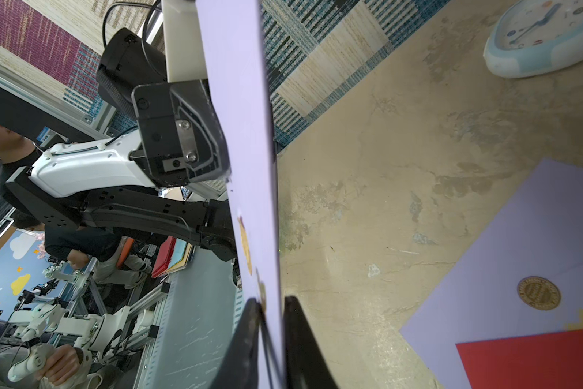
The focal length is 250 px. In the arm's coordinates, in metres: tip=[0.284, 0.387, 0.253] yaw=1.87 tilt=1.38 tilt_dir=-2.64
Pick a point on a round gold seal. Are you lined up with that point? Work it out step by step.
Round gold seal: at (538, 292)
Going straight down, the gripper lands at: (271, 315)
Error right in the image ~ 0.083 m
Error up in the image ~ 0.057 m
Image right, in the arm's axes = (cos(yaw), sin(yaw)) = (cos(1.87), sin(1.87)) = (-0.295, 0.956)
Image up, in the arm's axes = (-sin(yaw), cos(yaw)) = (-0.956, -0.295)
Move = error right * image right + error up * image up = 0.083 * (-0.295, 0.956) + 0.057 * (-0.956, -0.295) = (-0.079, 0.063) m
Target = tip + move = (0.284, 0.387) + (-0.079, 0.063) = (0.205, 0.450) m
Length of the move = sqrt((-0.079)**2 + 0.063**2) = 0.101 m
Lined up (within 0.02 m)? 0.101 >= 0.02, so no
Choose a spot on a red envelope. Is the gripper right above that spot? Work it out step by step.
Red envelope: at (541, 359)
Going straight down, the gripper lands at: (271, 315)
Error right in the image ~ 0.058 m
Error up in the image ~ 0.018 m, after correcting for the viewing angle (in raw pixels, the point is below the landing spot)
Image right, in the arm's axes = (cos(yaw), sin(yaw)) = (cos(1.87), sin(1.87)) = (-0.295, 0.956)
Image up, in the arm's axes = (-sin(yaw), cos(yaw)) = (-0.956, -0.295)
Move = error right * image right + error up * image up = 0.058 * (-0.295, 0.956) + 0.018 * (-0.956, -0.295) = (-0.034, 0.050) m
Target = tip + move = (0.284, 0.387) + (-0.034, 0.050) = (0.250, 0.437) m
Length of the move = sqrt((-0.034)**2 + 0.050**2) = 0.060 m
Lined up (within 0.02 m)? 0.060 >= 0.02, so no
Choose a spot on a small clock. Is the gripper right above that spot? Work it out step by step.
Small clock: at (553, 29)
Going straight down, the gripper lands at: (271, 315)
Error right in the image ~ 0.231 m
Error up in the image ~ 0.255 m
Image right, in the arm's axes = (cos(yaw), sin(yaw)) = (cos(1.87), sin(1.87)) = (-0.295, 0.956)
Image up, in the arm's axes = (-sin(yaw), cos(yaw)) = (-0.956, -0.295)
Move = error right * image right + error up * image up = 0.231 * (-0.295, 0.956) + 0.255 * (-0.956, -0.295) = (-0.312, 0.146) m
Target = tip + move = (0.284, 0.387) + (-0.312, 0.146) = (-0.028, 0.533) m
Length of the move = sqrt((-0.312)**2 + 0.146**2) = 0.344 m
Lined up (within 0.02 m)? 0.344 >= 0.02, so no
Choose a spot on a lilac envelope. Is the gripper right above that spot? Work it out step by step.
Lilac envelope: at (556, 234)
Going straight down, the gripper lands at: (271, 315)
Error right in the image ~ 0.117 m
Error up in the image ~ 0.092 m
Image right, in the arm's axes = (cos(yaw), sin(yaw)) = (cos(1.87), sin(1.87)) = (-0.295, 0.956)
Image up, in the arm's axes = (-sin(yaw), cos(yaw)) = (-0.956, -0.295)
Move = error right * image right + error up * image up = 0.117 * (-0.295, 0.956) + 0.092 * (-0.956, -0.295) = (-0.122, 0.085) m
Target = tip + move = (0.284, 0.387) + (-0.122, 0.085) = (0.162, 0.472) m
Length of the move = sqrt((-0.122)**2 + 0.085**2) = 0.149 m
Lined up (within 0.02 m)? 0.149 >= 0.02, so no
